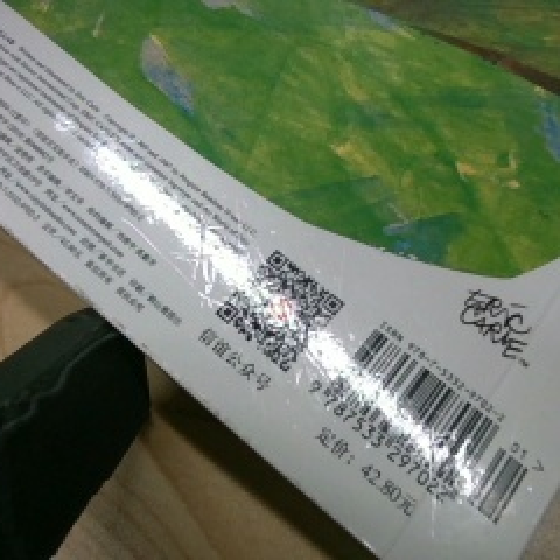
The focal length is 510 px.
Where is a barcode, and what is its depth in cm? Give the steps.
Position in the image: (456, 430)
Edges: (355, 361), (514, 490)
Size in the image = √((514 − 355)² + (490 − 361)²) = 205 px
Physical size ≈ 3.1 cm
Depth = focal length × physical size ÷ size in the image = 510 × 3.1 ÷ 205 = 7.7 cm
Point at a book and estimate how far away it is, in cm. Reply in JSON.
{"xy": [369, 197], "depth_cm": 9.4}
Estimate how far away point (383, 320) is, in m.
0.085
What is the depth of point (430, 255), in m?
0.090
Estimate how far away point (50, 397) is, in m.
0.062
